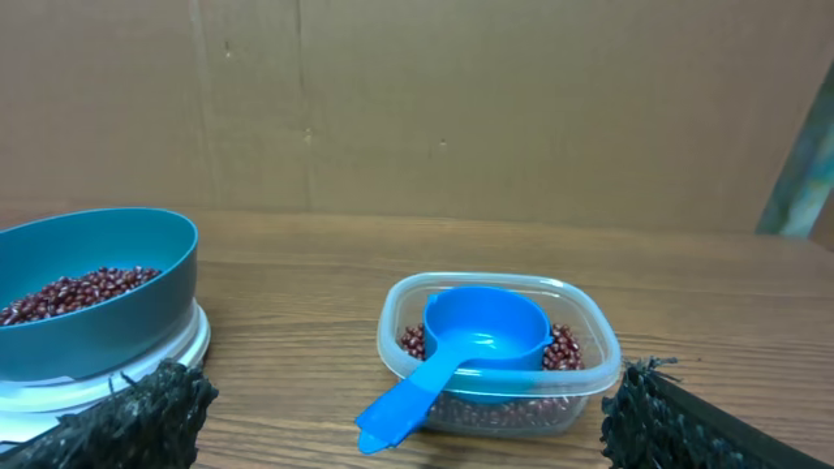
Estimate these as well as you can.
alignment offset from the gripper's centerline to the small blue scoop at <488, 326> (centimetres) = right by 5.8, then down by 13.5
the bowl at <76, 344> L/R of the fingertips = left
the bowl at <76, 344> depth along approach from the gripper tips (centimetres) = 12.9
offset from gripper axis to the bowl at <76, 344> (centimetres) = left by 20.5, then down by 9.5
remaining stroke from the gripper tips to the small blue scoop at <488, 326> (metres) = 0.203
